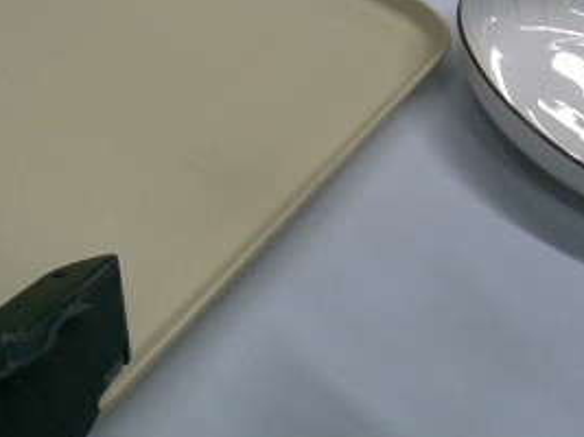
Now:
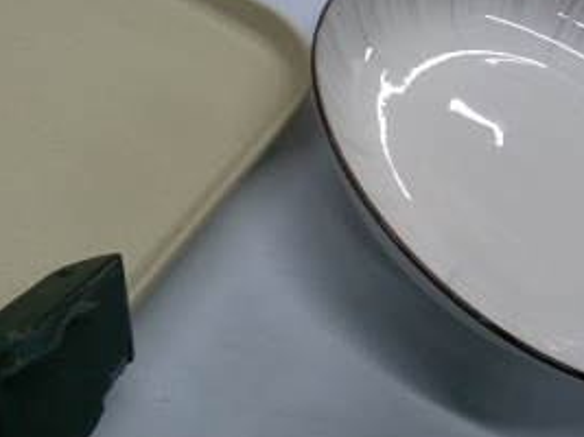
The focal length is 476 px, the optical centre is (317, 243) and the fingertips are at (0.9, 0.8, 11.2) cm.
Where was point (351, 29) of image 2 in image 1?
[476, 13]
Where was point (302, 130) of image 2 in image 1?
[441, 77]
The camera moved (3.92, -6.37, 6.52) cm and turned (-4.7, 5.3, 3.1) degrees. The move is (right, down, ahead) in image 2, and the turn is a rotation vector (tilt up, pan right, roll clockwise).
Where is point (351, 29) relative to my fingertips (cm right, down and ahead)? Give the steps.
Same point in image 1: (476, 13)
Lens distortion: small
Corrected for the turn = (476, 13) rotated by (4.7, -5.3, -3.1) degrees = (420, -38)
Disparity in x = 420 - 351 = 69 px
Pixels from centre = 420 - 317 = 103 px
Depth = (focal length * move right - pixels from centre * move ahead) / disparity = (476 * 3.92 - 103 * 6.52) / 69 = (1865.92 - 671.56) / 69 = 1194.36 / 69 = 17.3 cm
Right of the camera = (x - centre x) * depth / focal length = (351 - 317) * 17.3 / 476 = 1.2 cm
Down from the camera = (y - centre y) * depth / focal length = (29 - 243) * 17.3 / 476 = -7.8 cm
From the fingertips = (right, down, depth) - fingertips = (1.2, -7.8, 17.3) - (0.9, 0.8, 11.2) = (0.3, -8.6, 6.1) cm
If I closed now, would that point be between the fingertips? no
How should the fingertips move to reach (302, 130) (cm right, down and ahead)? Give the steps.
Same point in image 1: (441, 77)
Lens distortion: small
Corrected for the turn = (441, 77) rotated by (4.7, -5.3, -3.1) degrees = (388, 30)
Disparity in y = 30 - 130 = -100 px
Pixels from centre = 30 - 243 = -213 px
Depth = (focal length * move down - pixels from centre * move ahead) / disparity = (476 * (-6.37) - (-213) * 6.52) / (-100) = (-3032.12 - (-1388.76)) / (-100) = -1643.36 / (-100) = 16.4 cm
Right of the camera = (x - centre x) * depth / focal length = (302 - 317) * 16.4 / 476 = -0.5 cm
Down from the camera = (y - centre y) * depth / focal length = (130 - 243) * 16.4 / 476 = -3.9 cm
From the fingertips = (right, down, depth) - fingertips = (-0.5, -3.9, 16.4) - (0.9, 0.8, 11.2) = (-1.4, -4.7, 5.2) cm
If I closed now, would that point be between the fingertips? no
